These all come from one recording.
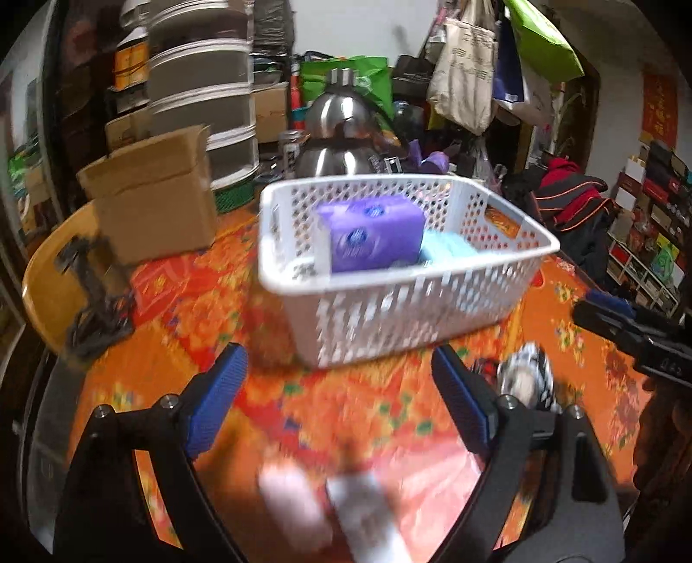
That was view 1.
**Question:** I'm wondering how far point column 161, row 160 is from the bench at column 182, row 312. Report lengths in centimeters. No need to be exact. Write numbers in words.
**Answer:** twenty-two centimetres

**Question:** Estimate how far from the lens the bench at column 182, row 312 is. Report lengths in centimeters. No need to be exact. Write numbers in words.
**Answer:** thirty-one centimetres

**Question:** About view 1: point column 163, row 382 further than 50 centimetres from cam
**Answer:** no

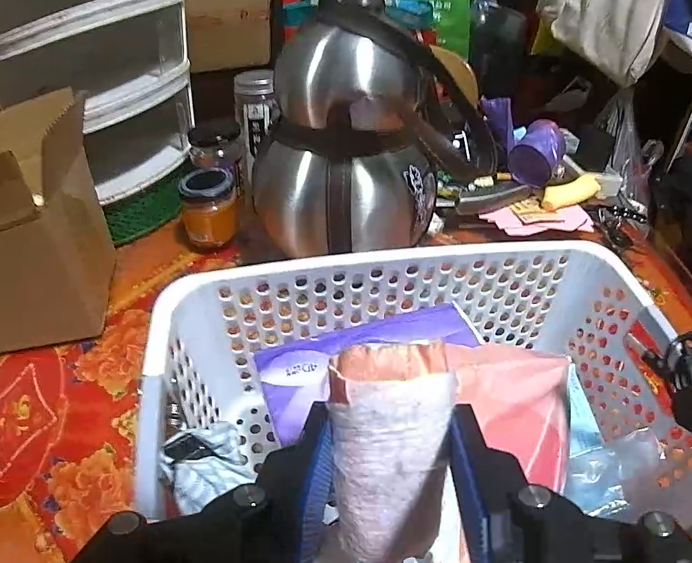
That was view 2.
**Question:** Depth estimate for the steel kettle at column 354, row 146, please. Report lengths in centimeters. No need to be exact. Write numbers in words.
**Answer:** thirty-one centimetres

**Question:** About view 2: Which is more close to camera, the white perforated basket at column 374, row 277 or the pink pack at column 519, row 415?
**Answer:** the pink pack

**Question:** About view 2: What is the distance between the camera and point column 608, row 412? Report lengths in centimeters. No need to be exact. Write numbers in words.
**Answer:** twenty-six centimetres

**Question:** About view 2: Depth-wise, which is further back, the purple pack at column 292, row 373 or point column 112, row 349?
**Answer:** point column 112, row 349

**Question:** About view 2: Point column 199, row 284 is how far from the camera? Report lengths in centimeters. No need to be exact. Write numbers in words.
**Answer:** twenty-four centimetres

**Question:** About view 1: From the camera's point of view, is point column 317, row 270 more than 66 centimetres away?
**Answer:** no

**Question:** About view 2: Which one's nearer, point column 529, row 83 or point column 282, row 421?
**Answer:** point column 282, row 421

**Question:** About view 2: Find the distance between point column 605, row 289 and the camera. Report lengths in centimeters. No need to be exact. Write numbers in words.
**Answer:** twenty-seven centimetres

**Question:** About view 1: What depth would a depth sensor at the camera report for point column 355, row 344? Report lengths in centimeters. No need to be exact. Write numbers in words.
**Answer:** twenty-two centimetres

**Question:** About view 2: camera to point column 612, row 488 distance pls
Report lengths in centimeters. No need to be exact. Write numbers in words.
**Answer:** nineteen centimetres

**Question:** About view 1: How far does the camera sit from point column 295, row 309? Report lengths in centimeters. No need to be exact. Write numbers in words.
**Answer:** nineteen centimetres

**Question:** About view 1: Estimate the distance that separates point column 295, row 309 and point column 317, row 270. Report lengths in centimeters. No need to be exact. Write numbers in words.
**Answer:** sixteen centimetres

